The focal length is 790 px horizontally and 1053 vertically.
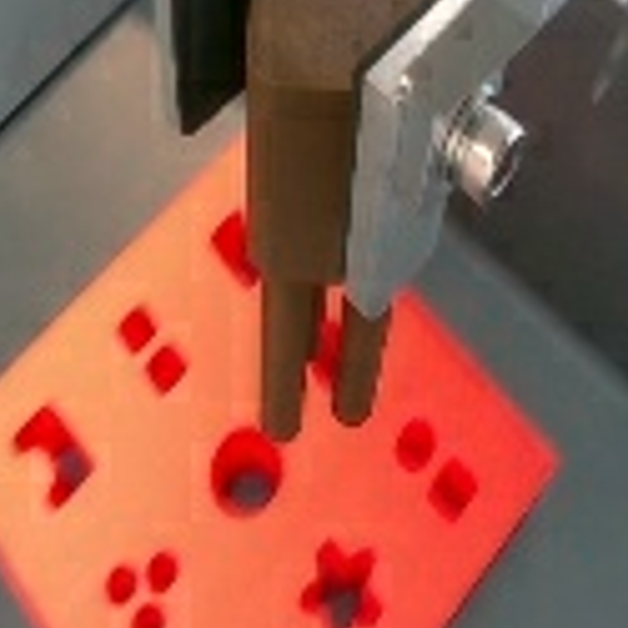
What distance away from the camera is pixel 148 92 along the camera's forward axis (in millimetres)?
549

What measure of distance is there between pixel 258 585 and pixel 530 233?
0.23 meters

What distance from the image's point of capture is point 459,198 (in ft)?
1.66

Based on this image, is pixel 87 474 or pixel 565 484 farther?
pixel 565 484

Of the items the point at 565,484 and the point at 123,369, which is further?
the point at 565,484

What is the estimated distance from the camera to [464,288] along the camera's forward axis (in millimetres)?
501

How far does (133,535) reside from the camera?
386 mm

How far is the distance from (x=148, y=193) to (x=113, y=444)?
161mm

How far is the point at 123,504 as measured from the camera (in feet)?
1.28

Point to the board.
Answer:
(258, 509)

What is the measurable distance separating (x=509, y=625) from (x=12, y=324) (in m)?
0.32

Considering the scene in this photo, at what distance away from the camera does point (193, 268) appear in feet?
1.45

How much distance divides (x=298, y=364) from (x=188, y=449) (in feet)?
0.79

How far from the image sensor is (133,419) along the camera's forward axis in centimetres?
40.7

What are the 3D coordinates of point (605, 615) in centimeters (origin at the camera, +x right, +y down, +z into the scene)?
(15.6, 12.2, 43.1)

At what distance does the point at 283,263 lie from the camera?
147mm

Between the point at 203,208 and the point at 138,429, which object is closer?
the point at 138,429

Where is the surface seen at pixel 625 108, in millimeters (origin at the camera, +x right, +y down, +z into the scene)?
(157, -79, 409)
